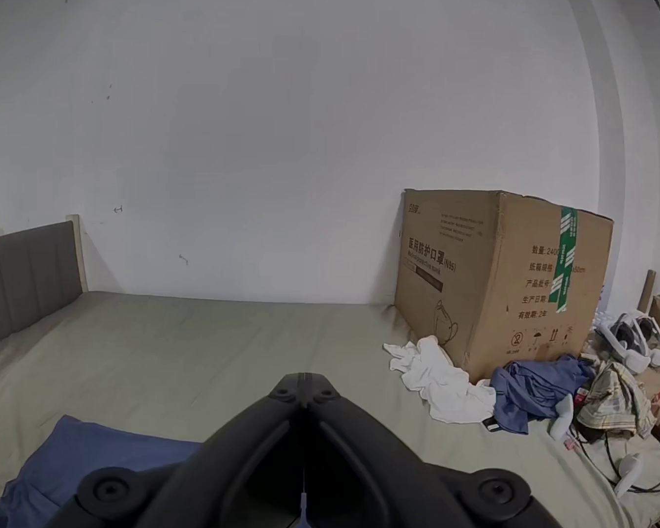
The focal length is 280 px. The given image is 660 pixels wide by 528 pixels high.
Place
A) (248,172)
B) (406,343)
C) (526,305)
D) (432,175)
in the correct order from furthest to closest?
(432,175) > (248,172) > (406,343) > (526,305)

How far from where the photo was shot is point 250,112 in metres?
0.975

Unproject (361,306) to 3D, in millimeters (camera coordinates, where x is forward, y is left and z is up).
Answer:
(1166, -134, -177)

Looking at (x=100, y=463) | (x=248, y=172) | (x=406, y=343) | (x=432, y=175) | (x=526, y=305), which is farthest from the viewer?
(x=432, y=175)

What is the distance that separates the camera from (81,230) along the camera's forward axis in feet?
3.246

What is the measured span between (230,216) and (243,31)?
825 millimetres

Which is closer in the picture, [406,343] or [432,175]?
[406,343]

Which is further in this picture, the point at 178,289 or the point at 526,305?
the point at 178,289

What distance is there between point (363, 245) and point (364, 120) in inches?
20.35

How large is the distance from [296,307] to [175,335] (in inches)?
18.87

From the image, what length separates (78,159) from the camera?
0.905m

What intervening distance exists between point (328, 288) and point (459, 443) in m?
0.823

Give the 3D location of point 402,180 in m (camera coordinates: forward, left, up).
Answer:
(1.107, -0.303, 0.342)

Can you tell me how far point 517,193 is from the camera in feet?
3.842

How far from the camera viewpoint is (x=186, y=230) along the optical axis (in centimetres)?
106.1

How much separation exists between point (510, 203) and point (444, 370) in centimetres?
42.5

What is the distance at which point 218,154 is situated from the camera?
3.291 ft

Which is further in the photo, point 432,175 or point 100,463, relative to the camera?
point 432,175

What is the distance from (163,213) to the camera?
1.032 meters

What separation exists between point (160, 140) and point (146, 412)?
1035mm

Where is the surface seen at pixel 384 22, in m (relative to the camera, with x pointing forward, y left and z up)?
(0.919, -0.267, 1.060)

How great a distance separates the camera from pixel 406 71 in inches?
38.91

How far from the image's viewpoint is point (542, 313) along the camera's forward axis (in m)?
0.605
